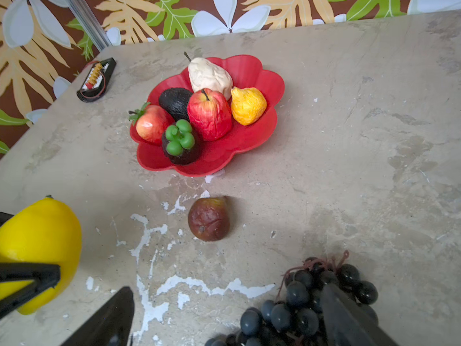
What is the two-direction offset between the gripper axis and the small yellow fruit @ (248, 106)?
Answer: 3.8 cm right and 2.9 cm up.
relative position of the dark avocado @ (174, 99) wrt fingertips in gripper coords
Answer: 8.3 cm left, 3.2 cm up and 31.9 cm forward.
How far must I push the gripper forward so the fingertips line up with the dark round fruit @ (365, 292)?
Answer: 6.2 cm.
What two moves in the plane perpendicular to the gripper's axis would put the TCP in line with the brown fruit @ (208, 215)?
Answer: 1.8 cm left and 6.2 cm down.
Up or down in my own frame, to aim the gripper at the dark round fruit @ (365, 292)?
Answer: Down.
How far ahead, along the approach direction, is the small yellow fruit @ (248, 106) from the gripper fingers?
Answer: 27.2 cm.
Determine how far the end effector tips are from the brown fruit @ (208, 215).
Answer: 15.6 cm.
